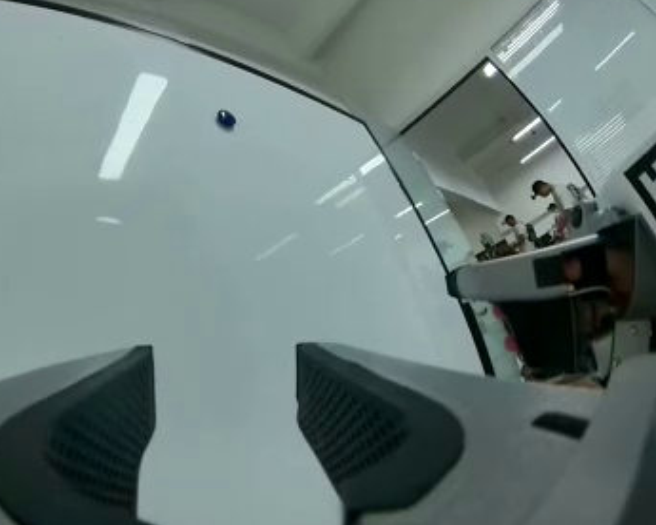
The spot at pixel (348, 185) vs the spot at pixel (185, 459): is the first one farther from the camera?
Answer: Yes
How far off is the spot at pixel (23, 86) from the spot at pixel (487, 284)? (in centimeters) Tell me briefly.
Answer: Somewhere around 44.3 cm.
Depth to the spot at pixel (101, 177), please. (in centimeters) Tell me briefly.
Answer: Approximately 19.2 cm.
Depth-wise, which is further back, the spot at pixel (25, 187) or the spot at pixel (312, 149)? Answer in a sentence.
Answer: The spot at pixel (312, 149) lies farther out.
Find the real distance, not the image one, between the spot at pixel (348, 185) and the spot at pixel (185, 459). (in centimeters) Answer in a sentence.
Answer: My estimate is 48.6 cm.
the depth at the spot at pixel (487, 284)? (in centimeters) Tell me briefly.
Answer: Close to 20.3 cm.
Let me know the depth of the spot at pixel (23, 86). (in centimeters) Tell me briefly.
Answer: Estimated at 14.3 cm.
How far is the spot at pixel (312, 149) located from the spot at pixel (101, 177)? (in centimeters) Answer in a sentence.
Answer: It's about 38.2 cm.
